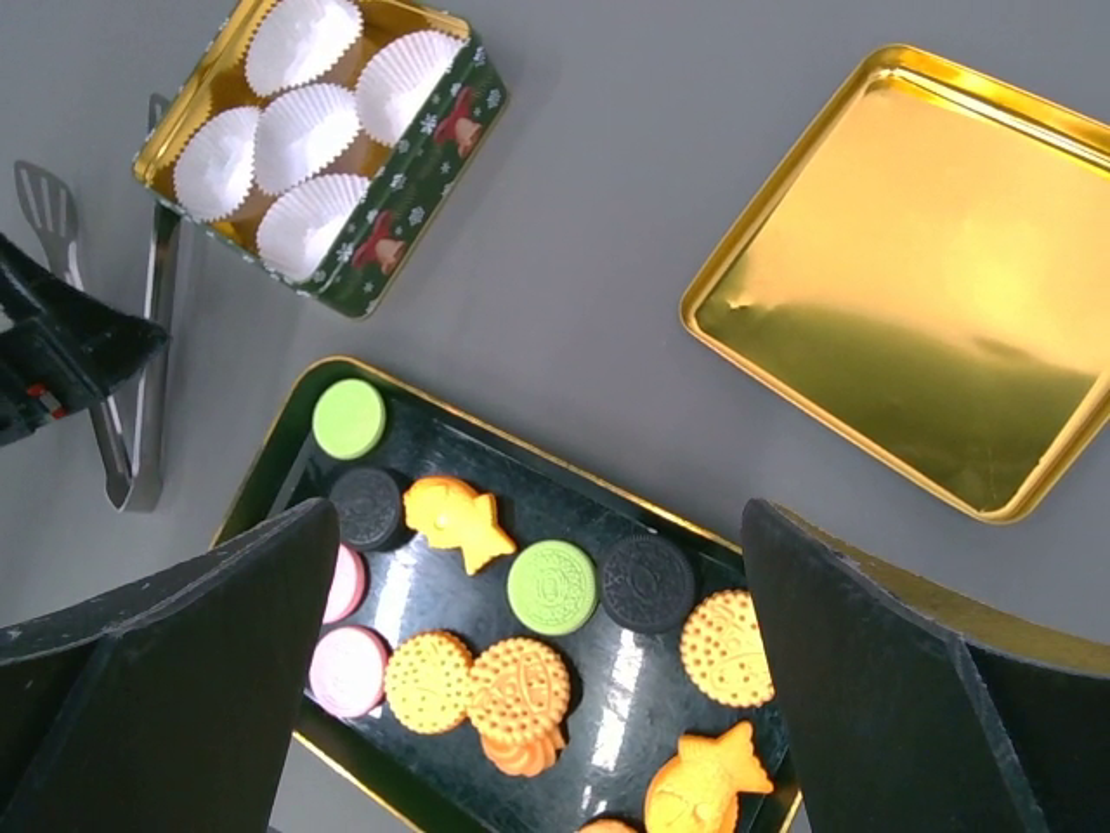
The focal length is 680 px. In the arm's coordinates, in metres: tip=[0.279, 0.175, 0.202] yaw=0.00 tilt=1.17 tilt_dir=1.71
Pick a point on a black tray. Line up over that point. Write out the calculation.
Black tray: at (633, 701)
Going straight down, the gripper lands at: (656, 565)
Error right in the image ≈ -0.014 m
Error up in the image ≈ -0.061 m
Image right, in the arm's axes = (cos(yaw), sin(yaw)) = (cos(0.00), sin(0.00)) = (1.000, 0.000)
Image up, in the arm's axes = (-sin(yaw), cos(yaw)) = (0.000, 1.000)
Move = error right * image right + error up * image up = -0.014 * (1.000, 0.000) + (-0.061) * (0.000, 1.000) = (-0.014, -0.061) m
Goal = tip + move = (0.279, 0.175) + (-0.014, -0.061) = (0.265, 0.114) m
Length of the move = sqrt((-0.014)^2 + (-0.061)^2) = 0.063 m
Lined up before the move (within 0.02 m)? 0.063 >= 0.02, so no
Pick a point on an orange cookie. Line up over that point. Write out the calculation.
Orange cookie: at (722, 642)
Going straight down, the gripper lands at: (656, 565)
Error right in the image ≈ 0.028 m
Error up in the image ≈ -0.033 m
Image right, in the arm's axes = (cos(yaw), sin(yaw)) = (cos(0.00), sin(0.00)) = (1.000, 0.000)
Image up, in the arm's axes = (-sin(yaw), cos(yaw)) = (0.000, 1.000)
Move = error right * image right + error up * image up = 0.028 * (1.000, 0.000) + (-0.033) * (0.000, 1.000) = (0.028, -0.033) m
Goal = tip + move = (0.279, 0.175) + (0.028, -0.033) = (0.307, 0.142) m
Length of the move = sqrt(0.028^2 + (-0.033)^2) = 0.043 m
Lined up before the move (within 0.02 m)? 0.043 >= 0.02, so no
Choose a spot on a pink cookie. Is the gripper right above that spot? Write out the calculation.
Pink cookie: at (349, 660)
Going straight down, the gripper lands at: (656, 565)
Error right in the image ≈ -0.161 m
Error up in the image ≈ -0.046 m
Image right, in the arm's axes = (cos(yaw), sin(yaw)) = (cos(0.00), sin(0.00)) = (1.000, 0.000)
Image up, in the arm's axes = (-sin(yaw), cos(yaw)) = (0.000, 1.000)
Move = error right * image right + error up * image up = -0.161 * (1.000, 0.000) + (-0.046) * (0.000, 1.000) = (-0.161, -0.046) m
Goal = tip + move = (0.279, 0.175) + (-0.161, -0.046) = (0.118, 0.129) m
Length of the move = sqrt((-0.161)^2 + (-0.046)^2) = 0.167 m
Lined up (within 0.02 m)? 0.167 >= 0.02, so no
